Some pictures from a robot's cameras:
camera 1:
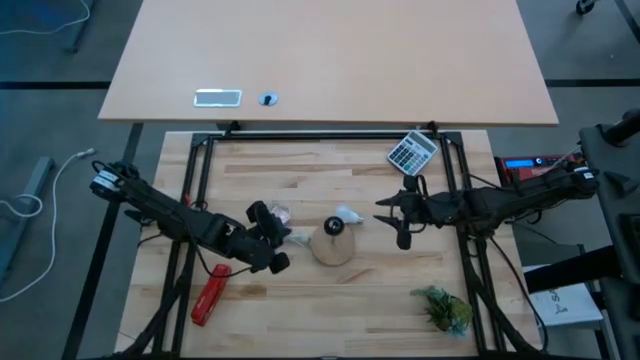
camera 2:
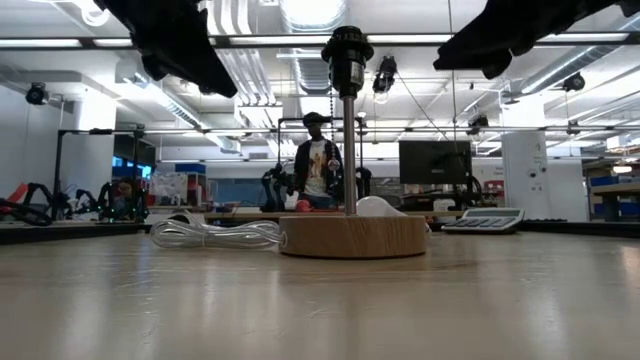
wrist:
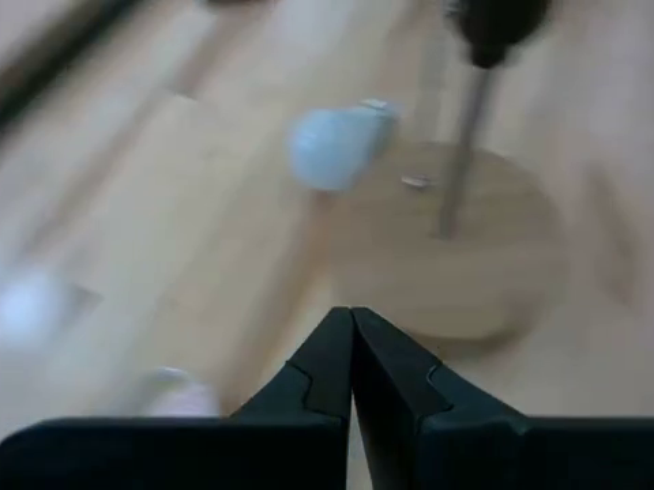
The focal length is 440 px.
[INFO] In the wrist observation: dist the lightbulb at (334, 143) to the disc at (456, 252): 4.2 in
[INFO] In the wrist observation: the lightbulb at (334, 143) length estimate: 3.0 in
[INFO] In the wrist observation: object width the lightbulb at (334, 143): 2.1 in
